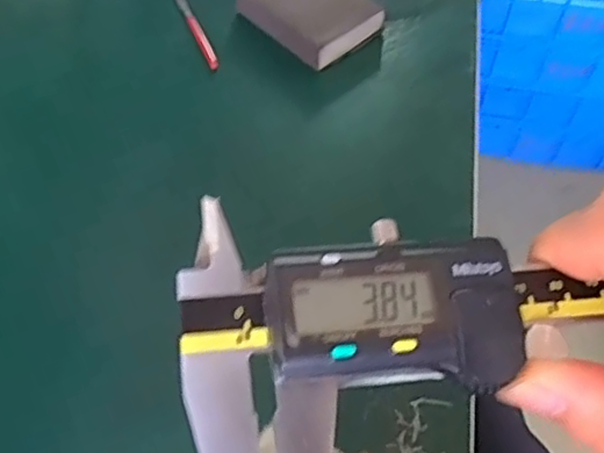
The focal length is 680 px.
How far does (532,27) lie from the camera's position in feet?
3.83

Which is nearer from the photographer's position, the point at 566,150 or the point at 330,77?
the point at 330,77

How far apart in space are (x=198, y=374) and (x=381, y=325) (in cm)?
4.3

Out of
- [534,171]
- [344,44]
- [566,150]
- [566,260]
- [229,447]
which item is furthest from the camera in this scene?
[566,150]

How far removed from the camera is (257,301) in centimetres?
16.0

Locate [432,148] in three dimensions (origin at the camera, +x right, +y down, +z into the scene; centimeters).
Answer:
(9.0, -5.4, 47.0)

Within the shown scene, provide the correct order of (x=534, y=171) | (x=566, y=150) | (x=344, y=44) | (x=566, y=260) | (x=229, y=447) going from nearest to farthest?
(x=229, y=447) → (x=566, y=260) → (x=344, y=44) → (x=534, y=171) → (x=566, y=150)

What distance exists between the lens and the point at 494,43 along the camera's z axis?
3.901 feet

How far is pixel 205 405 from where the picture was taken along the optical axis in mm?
151

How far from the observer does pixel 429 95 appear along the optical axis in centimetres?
48.6

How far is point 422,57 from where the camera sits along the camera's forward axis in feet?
1.67

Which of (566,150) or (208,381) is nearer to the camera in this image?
(208,381)

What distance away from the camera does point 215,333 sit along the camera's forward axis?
0.516 feet

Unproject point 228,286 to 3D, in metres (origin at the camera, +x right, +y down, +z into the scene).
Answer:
(-0.017, 0.014, 0.161)

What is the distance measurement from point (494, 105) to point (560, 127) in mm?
136

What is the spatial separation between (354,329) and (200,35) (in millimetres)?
399

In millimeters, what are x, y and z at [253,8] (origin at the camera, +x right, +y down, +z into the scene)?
(-37, -167, 517)

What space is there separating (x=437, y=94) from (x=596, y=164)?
0.97 m

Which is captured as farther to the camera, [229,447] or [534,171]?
[534,171]

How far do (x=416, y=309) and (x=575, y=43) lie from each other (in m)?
1.17

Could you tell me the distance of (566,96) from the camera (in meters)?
1.26

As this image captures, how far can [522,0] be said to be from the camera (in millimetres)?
1116

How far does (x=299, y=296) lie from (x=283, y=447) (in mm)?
33
